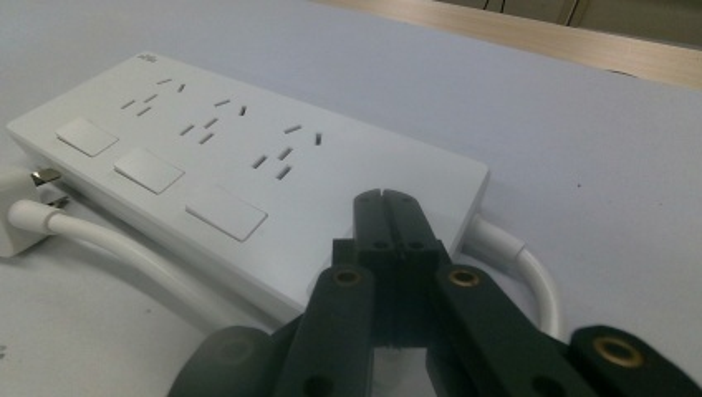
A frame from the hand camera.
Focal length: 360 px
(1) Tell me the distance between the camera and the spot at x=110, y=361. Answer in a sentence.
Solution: It's roughly 121 millimetres from the lens.
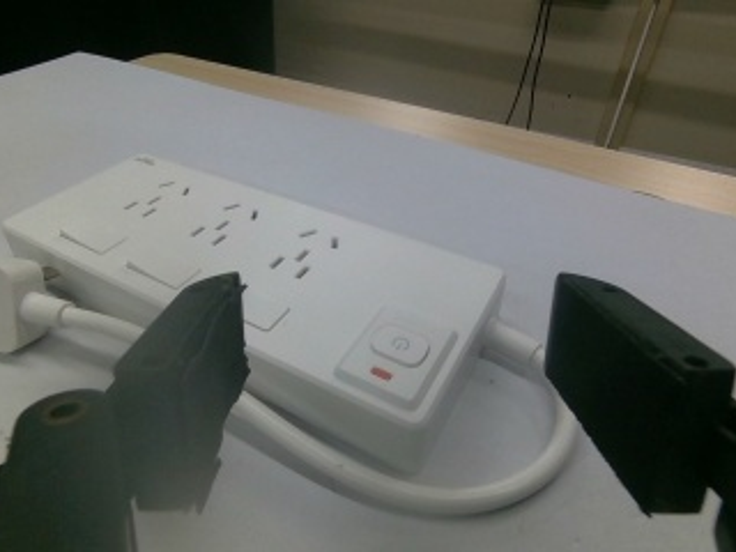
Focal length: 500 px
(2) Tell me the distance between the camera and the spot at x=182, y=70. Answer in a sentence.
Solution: It's roughly 522 millimetres from the lens.
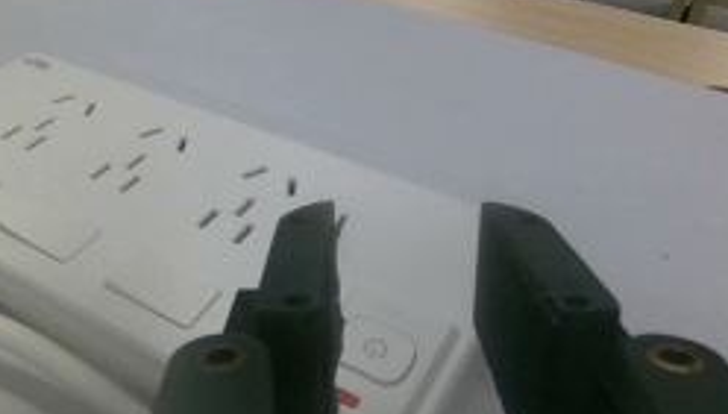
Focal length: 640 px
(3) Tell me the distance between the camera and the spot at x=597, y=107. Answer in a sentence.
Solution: It's roughly 265 millimetres from the lens.
